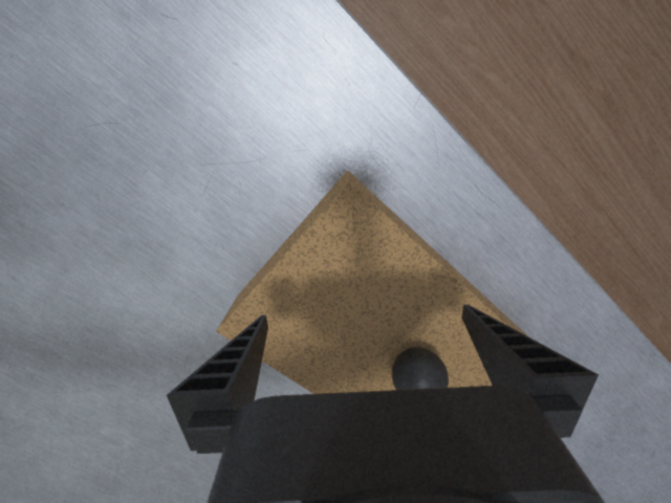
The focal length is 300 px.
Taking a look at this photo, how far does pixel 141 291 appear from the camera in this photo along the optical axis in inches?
10.94

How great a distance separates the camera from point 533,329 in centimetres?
28.9

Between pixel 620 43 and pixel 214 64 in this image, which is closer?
pixel 214 64

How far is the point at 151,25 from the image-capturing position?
19.8cm

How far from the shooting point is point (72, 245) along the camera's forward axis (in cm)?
26.0

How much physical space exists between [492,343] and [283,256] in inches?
5.29

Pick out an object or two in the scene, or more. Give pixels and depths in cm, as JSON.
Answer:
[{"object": "ball", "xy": [418, 370], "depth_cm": 20.1}, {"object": "box", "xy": [359, 299], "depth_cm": 21.6}]

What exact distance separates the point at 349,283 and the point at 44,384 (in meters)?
0.366

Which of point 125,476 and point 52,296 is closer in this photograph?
point 52,296

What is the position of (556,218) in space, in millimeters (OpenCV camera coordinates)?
(703, -105, 954)

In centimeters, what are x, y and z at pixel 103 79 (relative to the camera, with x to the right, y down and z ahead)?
(-16.3, -12.1, 21.0)

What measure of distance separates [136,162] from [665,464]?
0.658m

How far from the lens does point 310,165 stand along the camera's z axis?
0.758ft

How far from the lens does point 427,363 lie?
0.203 metres

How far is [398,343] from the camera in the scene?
23.1cm

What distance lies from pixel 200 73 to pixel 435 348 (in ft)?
0.864

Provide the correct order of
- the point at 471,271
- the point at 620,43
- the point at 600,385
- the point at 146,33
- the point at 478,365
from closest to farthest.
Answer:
1. the point at 146,33
2. the point at 478,365
3. the point at 471,271
4. the point at 600,385
5. the point at 620,43

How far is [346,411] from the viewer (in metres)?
0.077
